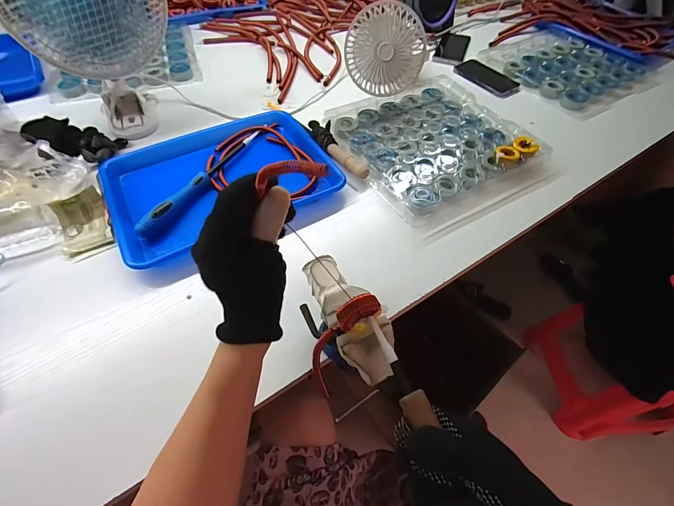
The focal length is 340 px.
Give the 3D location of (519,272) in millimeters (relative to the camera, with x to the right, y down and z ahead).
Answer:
(695, 72, 1256)

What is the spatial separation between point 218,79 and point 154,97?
0.151 m

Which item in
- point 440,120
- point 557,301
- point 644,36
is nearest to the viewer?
point 440,120

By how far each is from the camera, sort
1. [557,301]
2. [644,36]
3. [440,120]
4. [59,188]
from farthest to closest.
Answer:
[557,301], [644,36], [440,120], [59,188]

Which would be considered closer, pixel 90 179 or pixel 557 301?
pixel 90 179

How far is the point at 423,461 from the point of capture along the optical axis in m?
0.247

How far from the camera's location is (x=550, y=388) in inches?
40.75

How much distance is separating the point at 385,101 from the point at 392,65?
0.218 ft

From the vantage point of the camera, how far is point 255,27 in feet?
3.003

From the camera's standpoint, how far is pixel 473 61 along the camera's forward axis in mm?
817

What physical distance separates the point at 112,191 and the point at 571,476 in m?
1.386

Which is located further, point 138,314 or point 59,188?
point 59,188

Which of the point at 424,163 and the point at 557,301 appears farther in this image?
the point at 557,301

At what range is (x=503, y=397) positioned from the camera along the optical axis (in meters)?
1.156

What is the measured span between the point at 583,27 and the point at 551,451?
1240 millimetres

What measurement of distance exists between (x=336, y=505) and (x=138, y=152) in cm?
62.8

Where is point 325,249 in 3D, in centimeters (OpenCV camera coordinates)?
(-1.7, -0.6, 52.4)

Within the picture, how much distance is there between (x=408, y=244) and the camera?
52.3 centimetres

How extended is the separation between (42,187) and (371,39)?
596mm

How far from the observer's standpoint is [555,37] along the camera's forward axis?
880mm

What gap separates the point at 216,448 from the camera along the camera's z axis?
251 mm

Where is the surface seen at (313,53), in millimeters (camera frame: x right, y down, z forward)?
(-56, -494, 840)

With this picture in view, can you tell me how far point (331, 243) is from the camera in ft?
1.721
